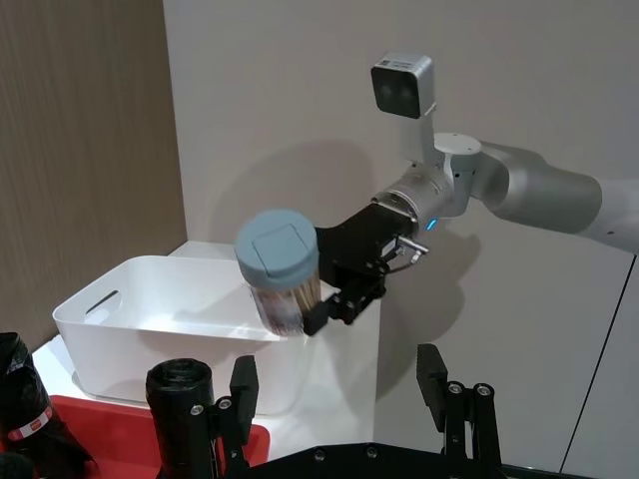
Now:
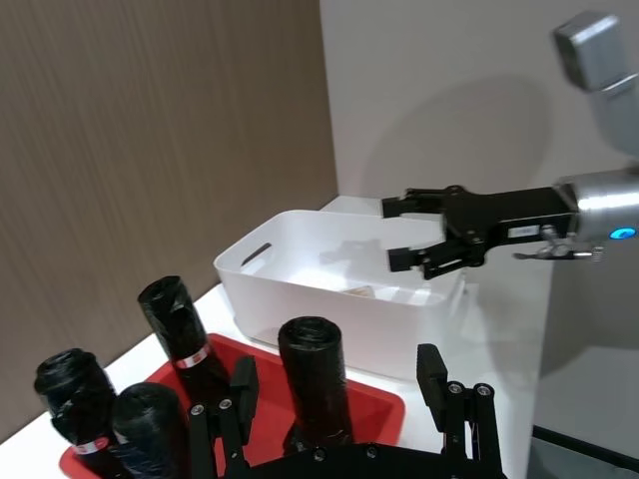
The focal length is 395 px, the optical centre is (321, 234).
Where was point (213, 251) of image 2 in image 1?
[46, 304]
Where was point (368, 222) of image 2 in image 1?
[221, 265]
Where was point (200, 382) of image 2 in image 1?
[41, 453]
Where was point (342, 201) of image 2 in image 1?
[191, 246]
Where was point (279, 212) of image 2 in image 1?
[127, 258]
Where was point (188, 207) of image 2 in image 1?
[13, 253]
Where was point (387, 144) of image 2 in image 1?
[237, 191]
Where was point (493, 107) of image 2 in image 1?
[329, 164]
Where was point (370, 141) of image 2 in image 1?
[220, 187]
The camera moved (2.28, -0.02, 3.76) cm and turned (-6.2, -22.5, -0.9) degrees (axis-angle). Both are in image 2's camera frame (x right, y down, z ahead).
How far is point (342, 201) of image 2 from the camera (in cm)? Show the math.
In image 1: (191, 246)
Lens distortion: small
Corrected for the turn = (191, 246) rotated by (6.2, 22.5, 0.9) degrees = (351, 202)
Shift in x = 351 - 342 = 9 px, too small to triangulate
Estimated depth ≈ 95.8 cm
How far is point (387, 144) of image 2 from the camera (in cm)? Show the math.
In image 1: (237, 191)
Lens distortion: small
Corrected for the turn = (237, 191) rotated by (6.2, 22.5, 0.9) degrees = (395, 147)
Shift in x = 395 - 387 = 8 px, too small to triangulate
Estimated depth ≈ 87.3 cm
